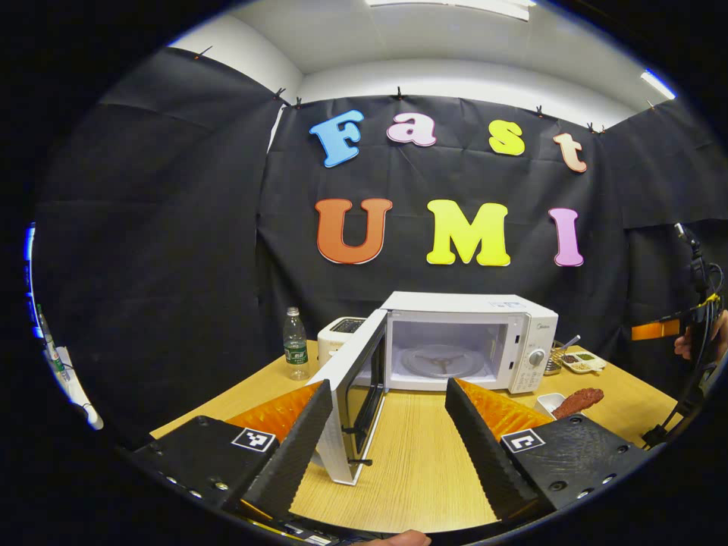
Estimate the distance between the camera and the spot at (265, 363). approx. 944 millimetres
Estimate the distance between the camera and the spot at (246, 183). approx. 847 millimetres
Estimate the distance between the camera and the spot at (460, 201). approx. 866 millimetres
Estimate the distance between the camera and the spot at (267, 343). approx. 965 millimetres
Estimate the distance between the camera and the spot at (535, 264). approx. 778 millimetres
